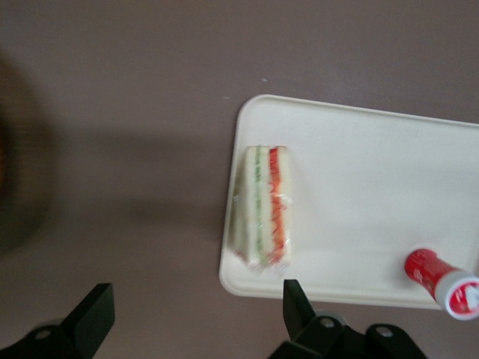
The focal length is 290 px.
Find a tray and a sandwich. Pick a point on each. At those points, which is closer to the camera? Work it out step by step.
Tray: pixel (359, 172), depth ≈ 37.5 cm
Sandwich: pixel (263, 206), depth ≈ 30.6 cm
Compare the depths: 30.6 < 37.5
Closer to the camera: sandwich
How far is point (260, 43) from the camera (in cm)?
33.6
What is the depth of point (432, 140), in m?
0.371
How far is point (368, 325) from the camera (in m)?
0.428
